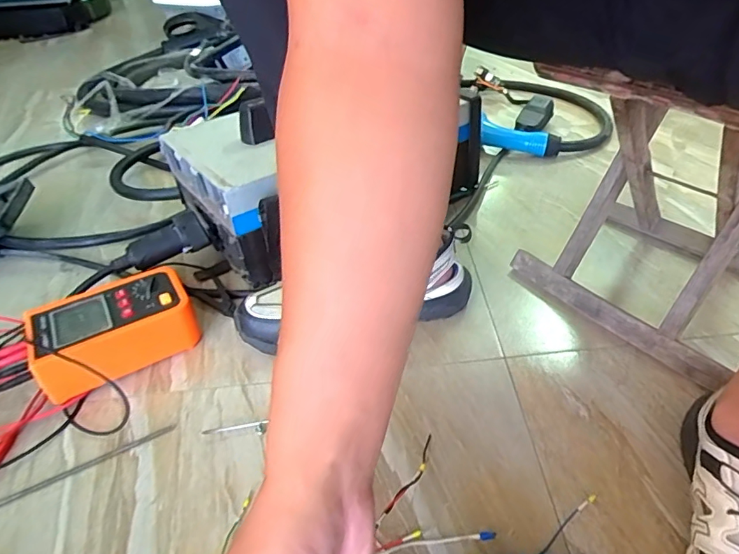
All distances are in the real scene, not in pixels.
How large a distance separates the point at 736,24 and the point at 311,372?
12.61 inches

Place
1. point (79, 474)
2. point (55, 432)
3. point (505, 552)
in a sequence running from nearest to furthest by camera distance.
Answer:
point (505, 552)
point (79, 474)
point (55, 432)

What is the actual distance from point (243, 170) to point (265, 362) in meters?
0.228

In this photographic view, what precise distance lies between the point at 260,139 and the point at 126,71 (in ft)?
3.859

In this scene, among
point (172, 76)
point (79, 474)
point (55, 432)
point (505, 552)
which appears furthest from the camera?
point (172, 76)

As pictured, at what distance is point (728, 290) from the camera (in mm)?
589

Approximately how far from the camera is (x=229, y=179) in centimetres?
57.3

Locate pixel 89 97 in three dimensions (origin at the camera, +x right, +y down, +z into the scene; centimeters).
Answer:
(-79.3, -51.3, 141.4)

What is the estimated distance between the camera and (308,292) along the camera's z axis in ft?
0.801

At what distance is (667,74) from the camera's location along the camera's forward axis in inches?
12.90

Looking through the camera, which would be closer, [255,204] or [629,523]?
[629,523]

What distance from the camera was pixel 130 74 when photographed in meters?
1.530

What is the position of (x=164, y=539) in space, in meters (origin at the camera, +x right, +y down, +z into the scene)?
(-0.170, 0.218, 0.425)

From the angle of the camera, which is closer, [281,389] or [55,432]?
[281,389]

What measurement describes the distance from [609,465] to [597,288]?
272 millimetres

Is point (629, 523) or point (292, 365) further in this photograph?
point (629, 523)

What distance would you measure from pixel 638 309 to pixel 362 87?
51.7 centimetres

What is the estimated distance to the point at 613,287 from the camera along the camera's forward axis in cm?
63.3

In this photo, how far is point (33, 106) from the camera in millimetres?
1447

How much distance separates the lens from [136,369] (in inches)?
22.50

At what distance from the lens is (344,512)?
24.1 cm

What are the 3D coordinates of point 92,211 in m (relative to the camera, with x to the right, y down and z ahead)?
(-0.495, -0.120, 0.898)

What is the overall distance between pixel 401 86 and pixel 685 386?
437mm
